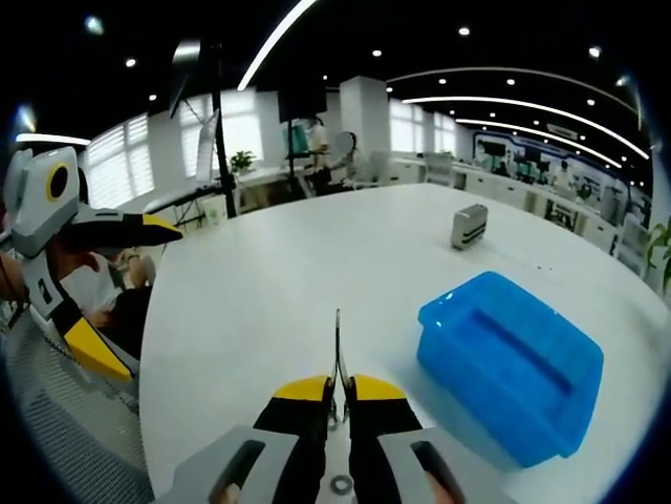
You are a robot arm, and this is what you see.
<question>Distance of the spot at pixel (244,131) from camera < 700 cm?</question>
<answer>Yes.</answer>
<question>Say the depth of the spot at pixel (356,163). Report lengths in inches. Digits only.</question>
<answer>79.5</answer>
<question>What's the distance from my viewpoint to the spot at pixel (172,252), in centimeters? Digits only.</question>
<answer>42.4</answer>
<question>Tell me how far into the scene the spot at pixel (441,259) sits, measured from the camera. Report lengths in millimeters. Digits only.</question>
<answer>325</answer>
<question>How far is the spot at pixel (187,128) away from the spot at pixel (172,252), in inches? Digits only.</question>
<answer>162.8</answer>
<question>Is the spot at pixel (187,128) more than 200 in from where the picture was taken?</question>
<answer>No.</answer>
